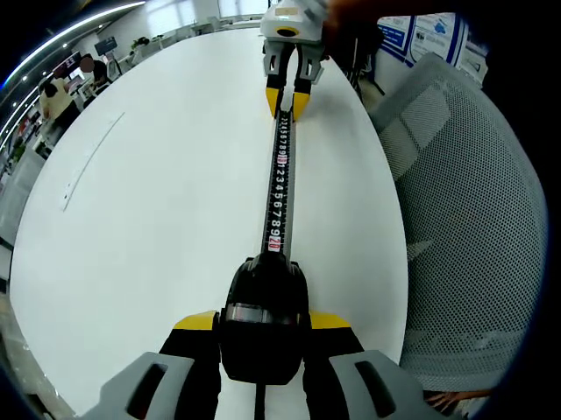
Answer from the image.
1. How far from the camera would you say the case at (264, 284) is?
9.2 cm
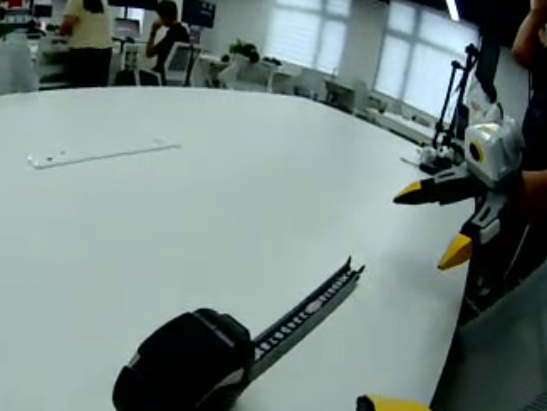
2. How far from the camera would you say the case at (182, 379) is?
15.4 cm
